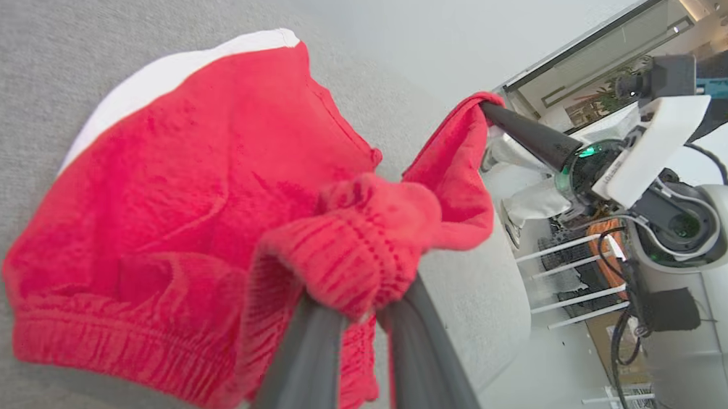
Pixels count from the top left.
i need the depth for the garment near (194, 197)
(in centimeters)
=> 19.2 centimeters.
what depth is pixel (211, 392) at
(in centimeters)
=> 15.4 centimeters.
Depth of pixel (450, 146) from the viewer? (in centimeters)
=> 26.1 centimeters.
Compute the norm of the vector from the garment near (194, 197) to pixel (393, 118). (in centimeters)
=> 35.6 centimeters.
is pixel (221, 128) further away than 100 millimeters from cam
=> Yep.
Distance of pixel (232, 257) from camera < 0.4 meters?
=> Yep.
